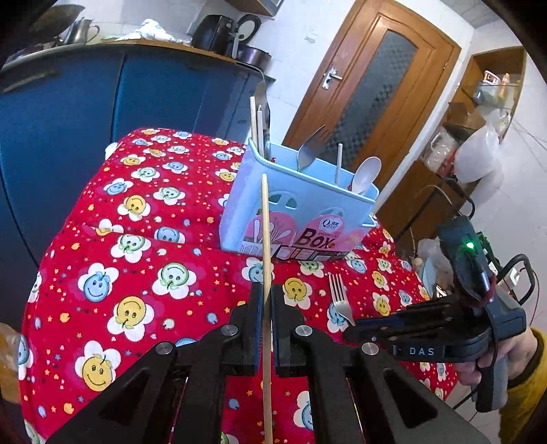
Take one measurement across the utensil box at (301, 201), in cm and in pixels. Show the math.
Real size ~ 11.3 cm
Opposite edges: (290, 258), (309, 166)
Size in pixels = sqrt((309 - 290)**2 + (258 - 166)**2) = 94 px
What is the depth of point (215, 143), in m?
0.42
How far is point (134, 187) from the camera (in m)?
0.23
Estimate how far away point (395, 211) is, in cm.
127.5
